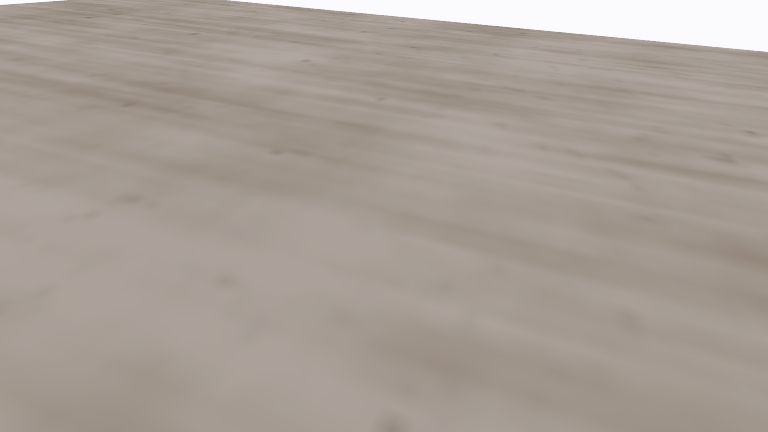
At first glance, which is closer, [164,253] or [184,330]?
[184,330]

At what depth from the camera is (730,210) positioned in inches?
5.32

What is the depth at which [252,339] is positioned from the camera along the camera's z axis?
0.268 feet

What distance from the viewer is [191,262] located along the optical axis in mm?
101

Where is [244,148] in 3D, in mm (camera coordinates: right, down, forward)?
(-55, -27, 160)

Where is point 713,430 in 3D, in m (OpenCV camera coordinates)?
(0.057, 0.037, 0.070)

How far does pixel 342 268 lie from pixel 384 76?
0.637ft

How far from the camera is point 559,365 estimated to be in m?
0.080

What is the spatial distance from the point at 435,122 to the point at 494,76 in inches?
4.34

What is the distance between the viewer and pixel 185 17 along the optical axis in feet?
1.453

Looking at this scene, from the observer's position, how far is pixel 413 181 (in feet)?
0.468

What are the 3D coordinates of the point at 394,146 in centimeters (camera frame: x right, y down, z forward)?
(0.4, -2.9, 16.8)

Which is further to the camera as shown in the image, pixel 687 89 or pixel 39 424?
pixel 687 89

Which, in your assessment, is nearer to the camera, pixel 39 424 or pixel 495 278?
pixel 39 424

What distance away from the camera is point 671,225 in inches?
4.94

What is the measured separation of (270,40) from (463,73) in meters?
0.178

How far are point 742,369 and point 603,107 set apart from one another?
18.1cm

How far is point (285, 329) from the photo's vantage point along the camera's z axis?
8.4 centimetres

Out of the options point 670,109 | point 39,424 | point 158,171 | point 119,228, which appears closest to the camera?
point 39,424

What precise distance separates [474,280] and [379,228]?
0.032 metres

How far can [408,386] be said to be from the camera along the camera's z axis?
0.244 ft

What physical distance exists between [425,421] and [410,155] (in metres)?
0.110

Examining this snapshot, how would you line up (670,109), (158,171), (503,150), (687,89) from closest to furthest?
(158,171) → (503,150) → (670,109) → (687,89)
